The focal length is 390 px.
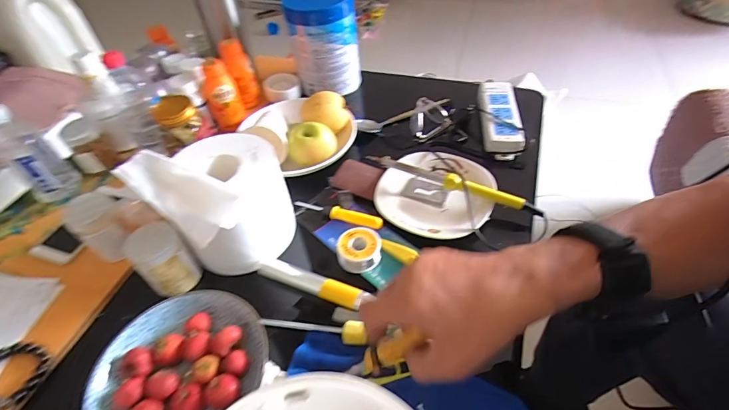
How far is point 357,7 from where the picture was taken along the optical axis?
1758mm

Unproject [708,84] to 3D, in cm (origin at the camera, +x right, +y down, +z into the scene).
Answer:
(156.4, -54.6, 177.3)

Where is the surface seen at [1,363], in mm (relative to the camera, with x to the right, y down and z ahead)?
(-405, 176, 435)

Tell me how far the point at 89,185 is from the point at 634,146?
2361 millimetres

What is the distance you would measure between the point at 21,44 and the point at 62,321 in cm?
94.5

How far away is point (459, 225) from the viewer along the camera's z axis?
52.0cm

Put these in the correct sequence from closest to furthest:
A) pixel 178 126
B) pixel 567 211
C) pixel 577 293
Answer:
pixel 577 293 → pixel 178 126 → pixel 567 211

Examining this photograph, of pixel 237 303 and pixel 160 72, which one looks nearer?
pixel 237 303

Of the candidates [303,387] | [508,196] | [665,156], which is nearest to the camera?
[303,387]

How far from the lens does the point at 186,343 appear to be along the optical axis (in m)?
0.418

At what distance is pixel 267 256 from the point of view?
0.497m

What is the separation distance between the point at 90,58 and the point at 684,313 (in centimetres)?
77.6

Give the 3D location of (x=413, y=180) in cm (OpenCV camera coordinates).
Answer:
(7.3, -3.7, 57.9)

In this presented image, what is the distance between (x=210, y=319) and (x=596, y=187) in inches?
90.40

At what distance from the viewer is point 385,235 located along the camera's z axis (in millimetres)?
528

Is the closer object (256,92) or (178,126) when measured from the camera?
(178,126)

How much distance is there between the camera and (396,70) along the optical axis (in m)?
2.070

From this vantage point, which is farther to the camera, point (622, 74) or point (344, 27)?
point (622, 74)

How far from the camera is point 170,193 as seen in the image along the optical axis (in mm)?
438

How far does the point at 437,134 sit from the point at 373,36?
4.398 ft

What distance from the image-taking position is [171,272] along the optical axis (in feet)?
1.536

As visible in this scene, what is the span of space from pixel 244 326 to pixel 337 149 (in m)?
0.300

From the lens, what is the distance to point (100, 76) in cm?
59.7
